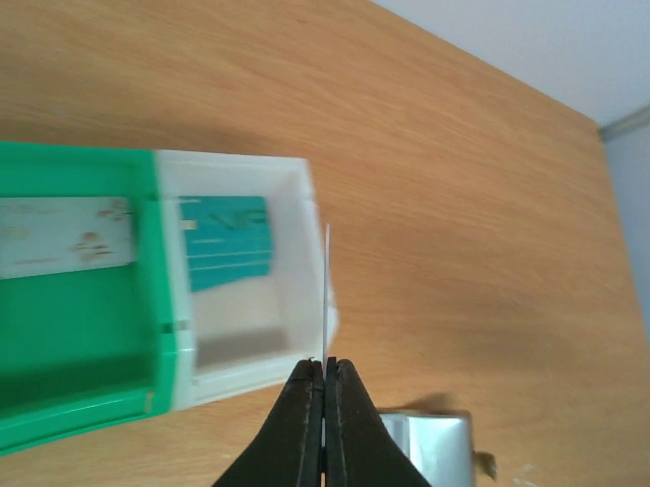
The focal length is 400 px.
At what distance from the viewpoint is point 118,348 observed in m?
0.299

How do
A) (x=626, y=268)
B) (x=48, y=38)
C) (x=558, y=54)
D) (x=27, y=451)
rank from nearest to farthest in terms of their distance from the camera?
(x=27, y=451) → (x=48, y=38) → (x=558, y=54) → (x=626, y=268)

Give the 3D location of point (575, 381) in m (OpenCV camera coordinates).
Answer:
(0.359, 0.201, 0.557)

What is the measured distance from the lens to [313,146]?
0.444 m

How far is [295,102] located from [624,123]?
2.449ft

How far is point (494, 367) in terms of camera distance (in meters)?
0.488

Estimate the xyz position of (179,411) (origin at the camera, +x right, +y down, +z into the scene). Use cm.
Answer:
(-11.2, 13.5, 31.1)

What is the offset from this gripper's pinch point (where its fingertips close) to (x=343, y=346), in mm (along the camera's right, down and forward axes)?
(21, 72, 301)

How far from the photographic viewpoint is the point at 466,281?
50.5cm

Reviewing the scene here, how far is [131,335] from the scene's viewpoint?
30.5 centimetres

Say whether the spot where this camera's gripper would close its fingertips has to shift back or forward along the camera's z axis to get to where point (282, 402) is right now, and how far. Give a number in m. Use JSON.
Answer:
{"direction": "back", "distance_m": 0.024}

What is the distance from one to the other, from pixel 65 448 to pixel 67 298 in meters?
0.103

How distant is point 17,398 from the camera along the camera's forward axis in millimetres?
264

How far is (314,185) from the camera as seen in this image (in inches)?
16.95

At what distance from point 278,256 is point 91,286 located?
0.153 metres

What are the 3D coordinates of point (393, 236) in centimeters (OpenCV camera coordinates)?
(8.4, -0.4, 46.6)

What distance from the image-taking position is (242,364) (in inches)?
11.95

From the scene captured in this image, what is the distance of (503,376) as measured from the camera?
491mm

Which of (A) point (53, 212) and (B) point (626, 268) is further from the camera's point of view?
(B) point (626, 268)

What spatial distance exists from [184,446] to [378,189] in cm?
32.8

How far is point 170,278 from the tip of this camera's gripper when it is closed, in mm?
191

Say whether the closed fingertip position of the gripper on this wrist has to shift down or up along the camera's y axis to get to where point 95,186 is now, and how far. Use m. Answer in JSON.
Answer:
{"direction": "up", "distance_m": 0.074}

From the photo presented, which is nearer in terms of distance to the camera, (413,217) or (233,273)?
(233,273)

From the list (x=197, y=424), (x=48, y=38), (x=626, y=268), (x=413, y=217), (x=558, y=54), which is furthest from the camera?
(x=626, y=268)

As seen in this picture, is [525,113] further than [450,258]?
Yes

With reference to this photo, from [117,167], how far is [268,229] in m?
0.143

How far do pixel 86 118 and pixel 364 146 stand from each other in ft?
0.954
